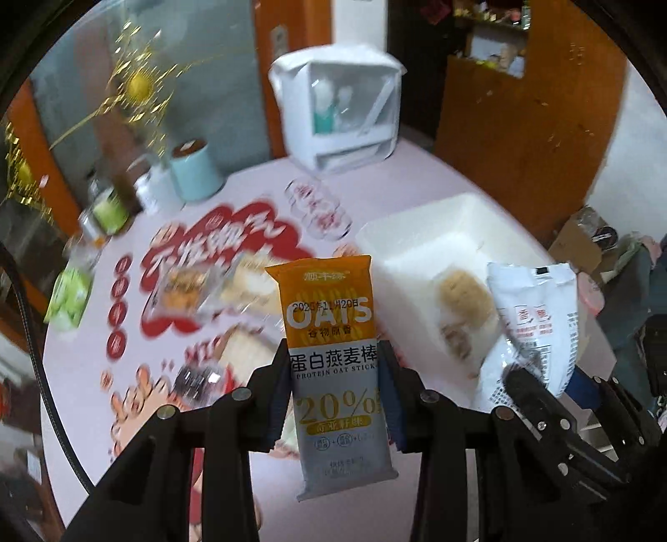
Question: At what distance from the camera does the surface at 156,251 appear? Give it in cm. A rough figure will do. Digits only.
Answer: 46

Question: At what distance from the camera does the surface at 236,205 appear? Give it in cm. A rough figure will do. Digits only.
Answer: 53

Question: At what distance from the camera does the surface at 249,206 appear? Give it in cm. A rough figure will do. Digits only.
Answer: 52

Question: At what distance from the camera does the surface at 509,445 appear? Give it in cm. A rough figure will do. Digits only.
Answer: 5

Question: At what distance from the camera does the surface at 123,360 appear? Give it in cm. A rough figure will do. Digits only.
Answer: 31

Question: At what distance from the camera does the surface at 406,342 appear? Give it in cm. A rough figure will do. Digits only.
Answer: 32

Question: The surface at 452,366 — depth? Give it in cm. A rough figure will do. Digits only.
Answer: 23

